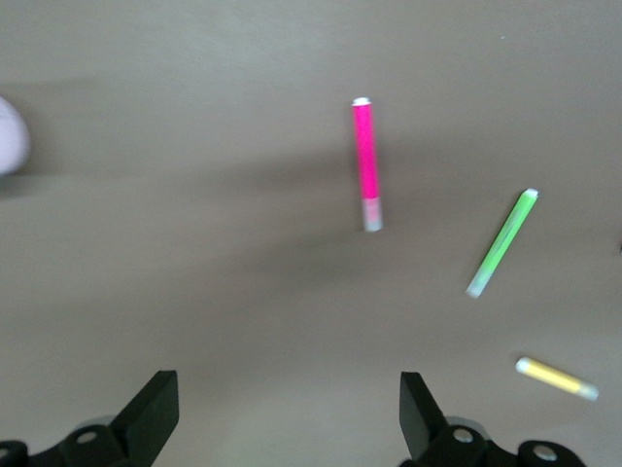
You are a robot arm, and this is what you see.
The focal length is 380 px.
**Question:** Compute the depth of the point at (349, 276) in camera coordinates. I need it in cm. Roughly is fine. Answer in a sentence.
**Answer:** The z-distance from the camera to the point at (349, 276) is 42 centimetres.

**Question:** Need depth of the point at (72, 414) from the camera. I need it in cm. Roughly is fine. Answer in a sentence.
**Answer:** The point at (72, 414) has a depth from the camera of 46 centimetres.

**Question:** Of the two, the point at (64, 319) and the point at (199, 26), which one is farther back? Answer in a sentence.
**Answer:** In terms of distance to the camera, between the point at (64, 319) and the point at (199, 26) the larger belongs to the point at (64, 319).

